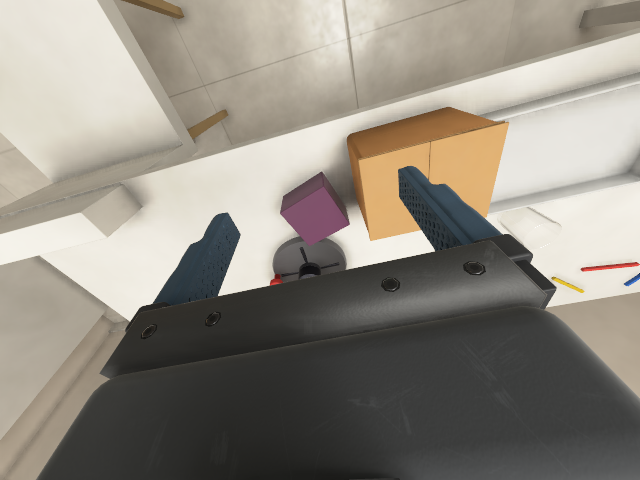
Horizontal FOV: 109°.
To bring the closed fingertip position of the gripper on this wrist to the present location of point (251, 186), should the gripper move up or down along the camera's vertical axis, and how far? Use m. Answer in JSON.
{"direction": "up", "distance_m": 0.076}

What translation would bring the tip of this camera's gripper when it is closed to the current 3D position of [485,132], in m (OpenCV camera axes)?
(0.193, -0.099, 0.110)

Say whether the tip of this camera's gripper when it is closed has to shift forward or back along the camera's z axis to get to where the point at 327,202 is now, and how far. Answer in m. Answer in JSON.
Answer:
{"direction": "forward", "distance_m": 0.230}

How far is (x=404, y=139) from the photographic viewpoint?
29.3 centimetres

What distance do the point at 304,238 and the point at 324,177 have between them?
11.6 cm

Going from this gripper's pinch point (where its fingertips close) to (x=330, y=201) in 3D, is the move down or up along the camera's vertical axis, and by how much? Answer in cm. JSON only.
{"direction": "up", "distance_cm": 4.0}

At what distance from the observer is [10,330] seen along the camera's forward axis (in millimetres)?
1268

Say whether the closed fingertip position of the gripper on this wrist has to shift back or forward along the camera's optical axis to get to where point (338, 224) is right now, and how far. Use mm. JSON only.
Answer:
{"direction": "forward", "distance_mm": 258}

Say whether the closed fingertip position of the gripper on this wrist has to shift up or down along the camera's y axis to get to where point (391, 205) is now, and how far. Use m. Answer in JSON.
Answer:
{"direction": "up", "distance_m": 0.024}

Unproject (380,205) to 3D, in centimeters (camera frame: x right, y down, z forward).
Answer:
(8.4, -4.8, 31.7)

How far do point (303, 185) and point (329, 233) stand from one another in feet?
0.33

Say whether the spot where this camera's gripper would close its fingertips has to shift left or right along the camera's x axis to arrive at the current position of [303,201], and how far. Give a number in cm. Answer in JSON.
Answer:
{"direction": "left", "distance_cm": 2.3}

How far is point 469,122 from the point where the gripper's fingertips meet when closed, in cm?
26.1

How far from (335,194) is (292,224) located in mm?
97

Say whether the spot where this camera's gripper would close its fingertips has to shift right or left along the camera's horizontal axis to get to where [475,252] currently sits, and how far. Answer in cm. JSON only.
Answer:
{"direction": "right", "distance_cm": 4.6}

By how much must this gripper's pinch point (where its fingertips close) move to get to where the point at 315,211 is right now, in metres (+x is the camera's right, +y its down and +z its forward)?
(-0.003, -0.025, 0.240)

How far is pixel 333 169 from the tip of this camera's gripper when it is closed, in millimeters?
284

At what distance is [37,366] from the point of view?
1339mm

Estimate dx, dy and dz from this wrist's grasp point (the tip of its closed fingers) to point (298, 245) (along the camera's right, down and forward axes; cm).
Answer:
(-4.2, 3.5, 34.0)

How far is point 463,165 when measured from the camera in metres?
0.28
